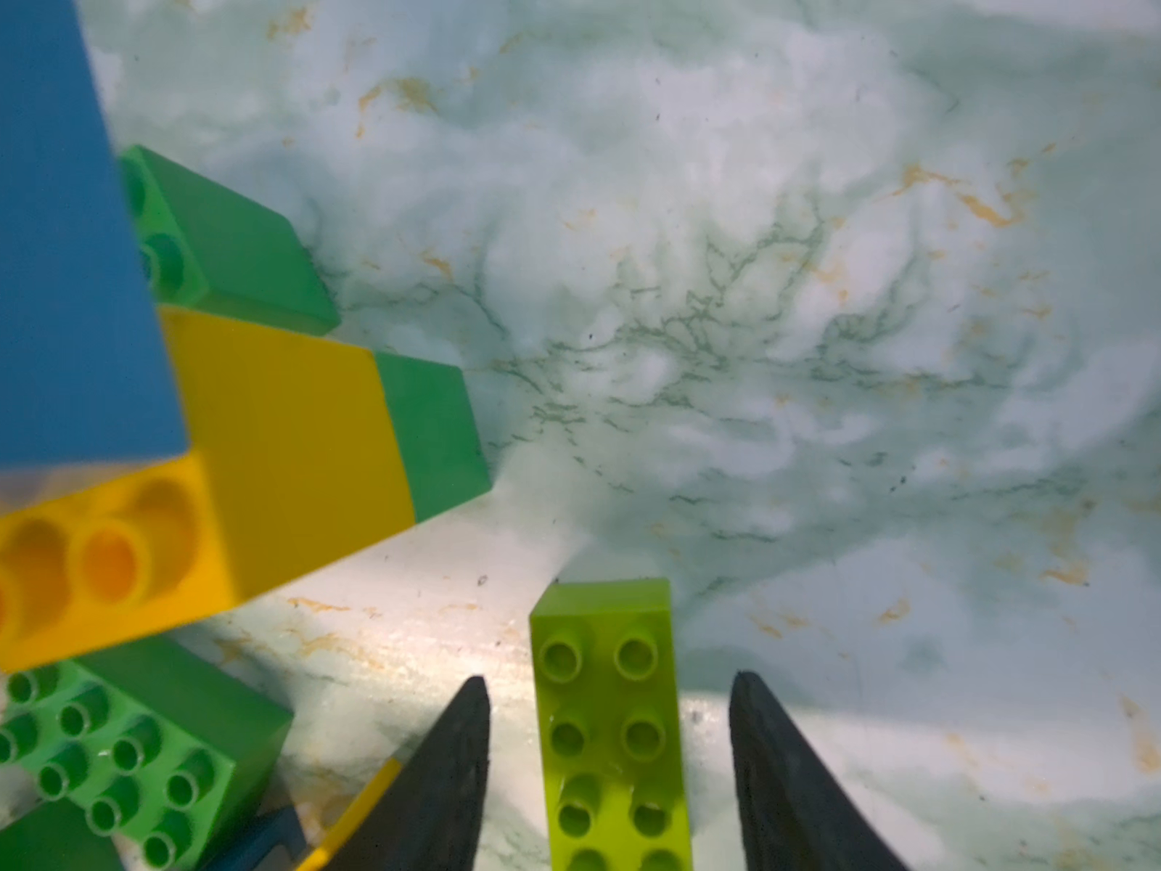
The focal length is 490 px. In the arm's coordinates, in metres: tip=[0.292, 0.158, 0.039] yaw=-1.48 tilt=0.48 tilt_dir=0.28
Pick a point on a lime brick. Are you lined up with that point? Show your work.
Lime brick: pixel (607, 753)
Going straight down, the gripper lands at: (599, 703)
Offset right in the image ≈ 0.002 m
Offset up in the image ≈ -0.005 m
Image right, in the arm's axes = (cos(yaw), sin(yaw)) = (cos(-1.48), sin(-1.48)) = (0.091, -0.996)
Image up, in the arm's axes = (-sin(yaw), cos(yaw)) = (0.996, 0.091)
Move = offset right × image right + offset up × image up = 0.002 × (0.091, -0.996) + (-0.005) × (0.996, 0.091) = (-0.005, -0.002) m
Target = tip + move = (0.292, 0.158) + (-0.005, -0.002) = (0.287, 0.156) m
Distance to move = √((-0.005)² + (-0.002)²) = 0.005 m
Lined up (within 0.02 m)? 0.005 < 0.02, so yes
